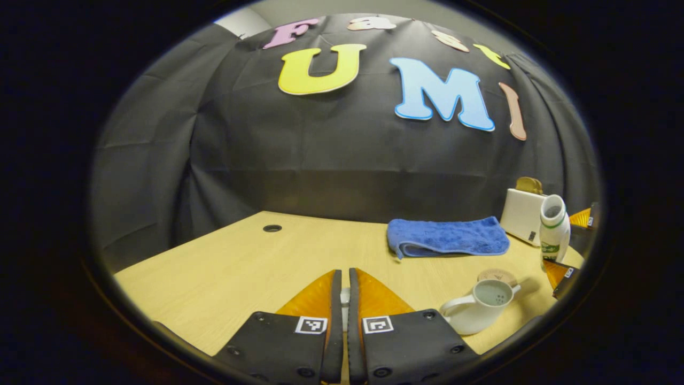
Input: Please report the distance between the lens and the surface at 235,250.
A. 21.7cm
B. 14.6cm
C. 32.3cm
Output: C
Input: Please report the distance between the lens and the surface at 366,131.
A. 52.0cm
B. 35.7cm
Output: A
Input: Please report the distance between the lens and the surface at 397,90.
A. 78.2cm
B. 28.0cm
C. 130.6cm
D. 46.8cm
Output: D
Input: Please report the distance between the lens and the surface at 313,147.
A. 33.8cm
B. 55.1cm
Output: B
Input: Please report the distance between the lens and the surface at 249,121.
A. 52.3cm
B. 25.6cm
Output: A
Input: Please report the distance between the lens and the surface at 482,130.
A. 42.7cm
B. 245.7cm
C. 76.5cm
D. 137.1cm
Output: A
